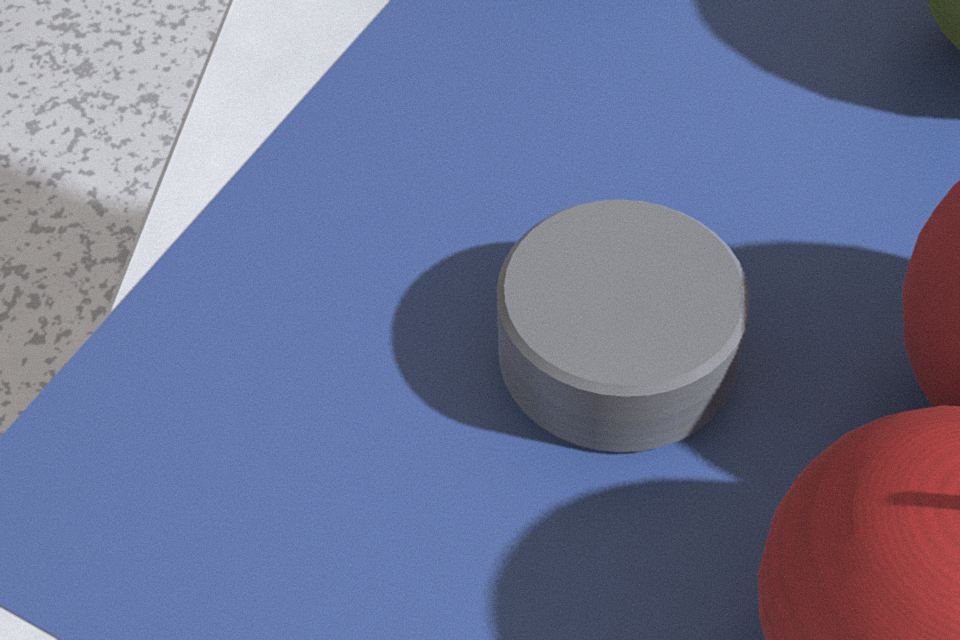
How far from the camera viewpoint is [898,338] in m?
0.285

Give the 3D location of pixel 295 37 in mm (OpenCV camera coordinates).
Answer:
(-47, -72, 350)

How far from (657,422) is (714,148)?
0.284 ft

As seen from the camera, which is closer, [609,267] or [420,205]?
[609,267]

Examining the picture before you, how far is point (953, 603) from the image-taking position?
0.191 meters

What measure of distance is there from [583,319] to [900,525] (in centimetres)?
8.2

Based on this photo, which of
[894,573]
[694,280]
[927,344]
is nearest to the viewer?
[894,573]

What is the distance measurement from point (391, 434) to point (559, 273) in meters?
0.047

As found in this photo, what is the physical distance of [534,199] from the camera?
12.29 inches

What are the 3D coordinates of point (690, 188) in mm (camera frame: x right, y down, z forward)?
(48, -30, 313)

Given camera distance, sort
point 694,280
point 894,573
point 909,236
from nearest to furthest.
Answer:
point 894,573 → point 694,280 → point 909,236

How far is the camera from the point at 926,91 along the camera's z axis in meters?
0.330

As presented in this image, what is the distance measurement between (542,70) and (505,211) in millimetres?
48

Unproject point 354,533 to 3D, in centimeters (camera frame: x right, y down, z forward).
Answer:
(-2.4, 4.1, 26.1)

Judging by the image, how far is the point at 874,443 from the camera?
21.1 cm

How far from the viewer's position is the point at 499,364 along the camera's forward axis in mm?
282

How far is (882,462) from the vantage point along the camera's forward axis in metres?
0.206

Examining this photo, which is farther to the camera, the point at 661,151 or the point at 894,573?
the point at 661,151

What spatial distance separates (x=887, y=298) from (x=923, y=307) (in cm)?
5.2

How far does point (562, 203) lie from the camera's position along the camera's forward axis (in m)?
0.311

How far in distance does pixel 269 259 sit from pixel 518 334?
0.071m

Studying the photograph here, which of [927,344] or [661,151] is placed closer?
[927,344]

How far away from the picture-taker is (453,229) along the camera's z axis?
30.7 cm
